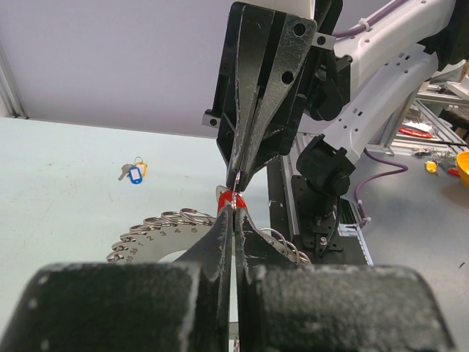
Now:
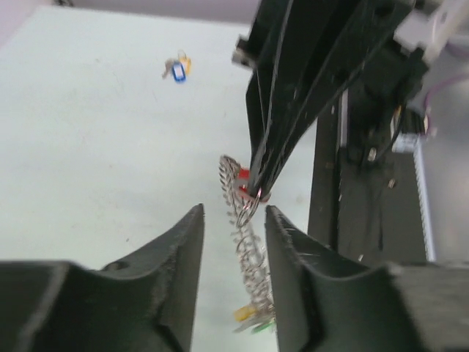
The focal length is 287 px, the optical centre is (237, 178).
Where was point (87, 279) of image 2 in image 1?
on the gripper
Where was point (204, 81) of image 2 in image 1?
[161, 182]
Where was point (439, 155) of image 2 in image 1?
[378, 239]
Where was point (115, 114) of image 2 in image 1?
[65, 215]
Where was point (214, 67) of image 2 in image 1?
[170, 171]
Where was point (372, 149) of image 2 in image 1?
[323, 238]
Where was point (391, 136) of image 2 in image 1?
[335, 222]
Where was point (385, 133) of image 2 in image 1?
[330, 223]
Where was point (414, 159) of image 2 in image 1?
[359, 242]
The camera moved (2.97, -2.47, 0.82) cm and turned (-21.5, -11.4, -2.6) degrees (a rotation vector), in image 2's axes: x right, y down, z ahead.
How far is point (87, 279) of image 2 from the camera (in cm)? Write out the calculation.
Match in image 1: it moves with the camera, so can't triangulate
Estimated depth ≈ 3.9 cm
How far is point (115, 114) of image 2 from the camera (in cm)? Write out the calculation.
Match in image 1: (65, 215)
Lens distortion: small
Corrected for the turn = (65, 215) rotated by (21.5, 11.4, 2.6) degrees = (133, 101)
Shift in x = 133 − 115 = 18 px
Pixels from centre = 133 − 237 = -104 px
Depth = (focal length × move right − pixels from centre × move ahead) ÷ shift = (287 × 2.97 − (-104) × 0.82) ÷ 18 = (852.39 − (-85.28)) ÷ 18 = 937.67 ÷ 18 = 52.1 cm
